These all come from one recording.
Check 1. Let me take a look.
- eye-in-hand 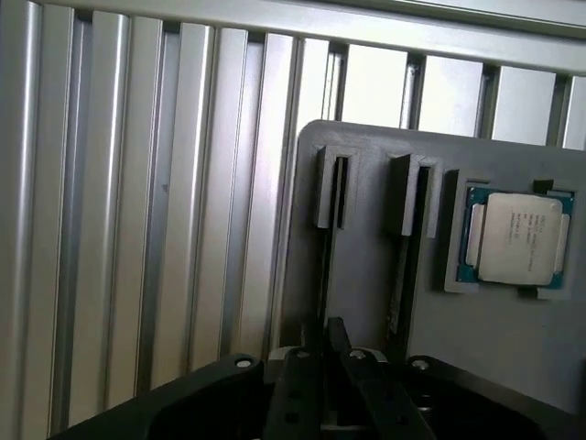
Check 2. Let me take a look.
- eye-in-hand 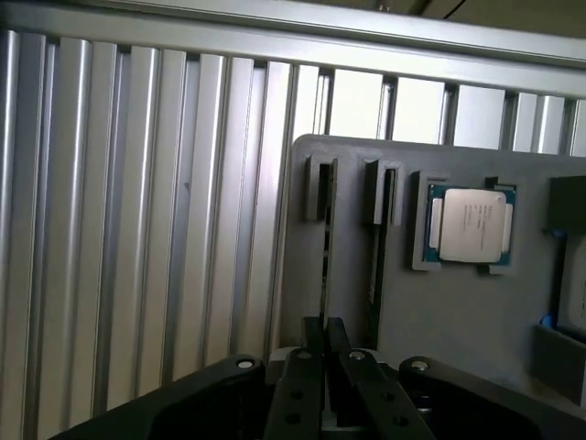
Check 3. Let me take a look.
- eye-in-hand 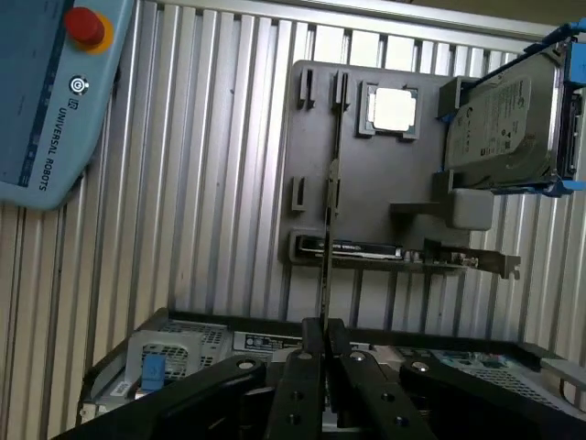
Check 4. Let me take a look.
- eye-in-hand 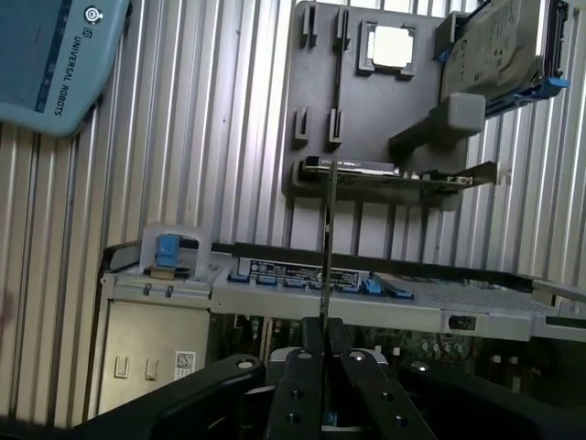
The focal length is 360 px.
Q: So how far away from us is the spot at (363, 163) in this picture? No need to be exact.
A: 0.33 m
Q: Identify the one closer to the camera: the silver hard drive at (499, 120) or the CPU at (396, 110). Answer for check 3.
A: the silver hard drive
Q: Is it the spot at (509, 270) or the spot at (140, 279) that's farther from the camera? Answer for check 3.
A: the spot at (140, 279)
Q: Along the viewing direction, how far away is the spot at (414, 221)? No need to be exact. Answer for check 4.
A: 0.42 m
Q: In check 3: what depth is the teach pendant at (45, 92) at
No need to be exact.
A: 0.33 m
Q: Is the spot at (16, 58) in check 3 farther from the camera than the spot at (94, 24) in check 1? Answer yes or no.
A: yes
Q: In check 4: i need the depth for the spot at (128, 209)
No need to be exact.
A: 0.39 m
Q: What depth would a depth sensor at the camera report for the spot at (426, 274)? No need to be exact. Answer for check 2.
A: 0.22 m
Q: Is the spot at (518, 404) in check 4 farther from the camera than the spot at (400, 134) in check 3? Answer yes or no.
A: no
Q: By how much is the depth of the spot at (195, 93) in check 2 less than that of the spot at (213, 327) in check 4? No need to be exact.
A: 0.04 m
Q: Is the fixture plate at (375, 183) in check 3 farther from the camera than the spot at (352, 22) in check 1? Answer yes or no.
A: yes
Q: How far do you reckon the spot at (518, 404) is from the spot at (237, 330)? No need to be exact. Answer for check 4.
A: 0.33 m
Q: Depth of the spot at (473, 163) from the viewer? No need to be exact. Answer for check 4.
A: 0.42 m
